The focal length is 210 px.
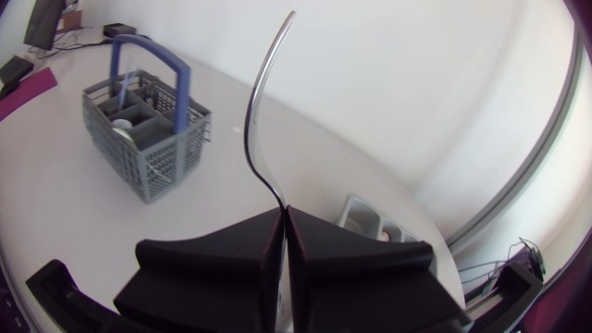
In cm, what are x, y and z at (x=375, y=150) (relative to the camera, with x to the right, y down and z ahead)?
(31.4, -1.9, 71.0)

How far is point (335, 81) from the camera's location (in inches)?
25.50

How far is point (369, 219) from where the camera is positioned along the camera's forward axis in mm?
404

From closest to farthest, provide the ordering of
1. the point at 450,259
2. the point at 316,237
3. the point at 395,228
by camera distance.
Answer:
the point at 316,237
the point at 395,228
the point at 450,259

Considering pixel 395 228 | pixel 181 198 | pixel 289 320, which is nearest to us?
pixel 289 320

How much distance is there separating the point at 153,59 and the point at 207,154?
56.7cm

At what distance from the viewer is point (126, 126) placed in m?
0.22

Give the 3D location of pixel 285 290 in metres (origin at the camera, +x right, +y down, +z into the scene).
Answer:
(-0.003, 0.203, 0.269)

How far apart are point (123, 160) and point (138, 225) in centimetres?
9.8

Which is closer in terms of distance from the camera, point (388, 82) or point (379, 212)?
point (379, 212)

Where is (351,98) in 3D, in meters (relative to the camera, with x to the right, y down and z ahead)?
(0.212, -0.189, 0.655)

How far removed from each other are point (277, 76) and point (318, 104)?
0.579ft

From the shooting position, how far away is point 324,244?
0.05m

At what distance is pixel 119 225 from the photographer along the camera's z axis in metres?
0.23

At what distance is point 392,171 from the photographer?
0.72 m

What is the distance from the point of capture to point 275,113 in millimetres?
666

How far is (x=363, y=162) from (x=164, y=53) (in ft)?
2.06

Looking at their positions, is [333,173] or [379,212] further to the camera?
[333,173]

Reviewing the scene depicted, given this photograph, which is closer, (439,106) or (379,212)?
(379,212)

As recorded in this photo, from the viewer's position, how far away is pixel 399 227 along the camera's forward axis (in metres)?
0.39

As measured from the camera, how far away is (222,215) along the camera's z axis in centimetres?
32.7

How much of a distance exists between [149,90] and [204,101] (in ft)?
0.81

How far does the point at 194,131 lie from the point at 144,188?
0.374ft
